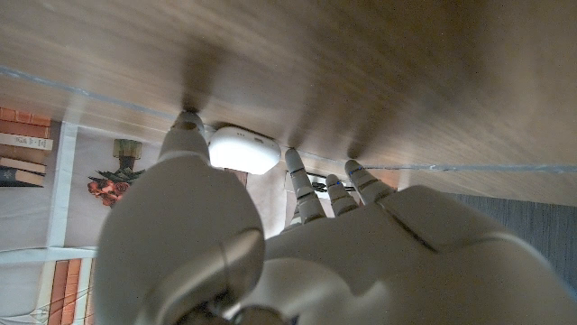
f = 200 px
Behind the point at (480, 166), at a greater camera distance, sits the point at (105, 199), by 21.4 cm.
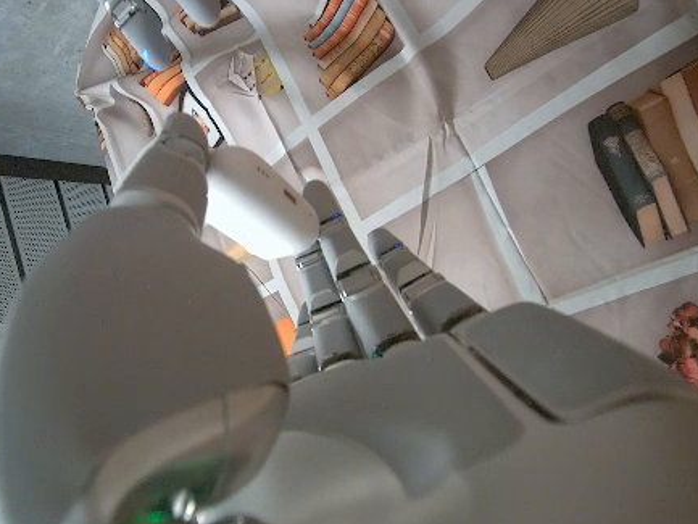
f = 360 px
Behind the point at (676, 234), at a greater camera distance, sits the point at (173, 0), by 24.3 cm.
